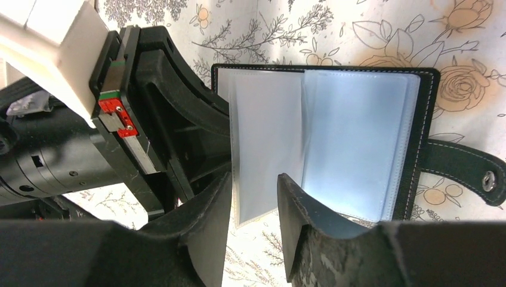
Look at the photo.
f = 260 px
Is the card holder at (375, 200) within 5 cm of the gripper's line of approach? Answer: no
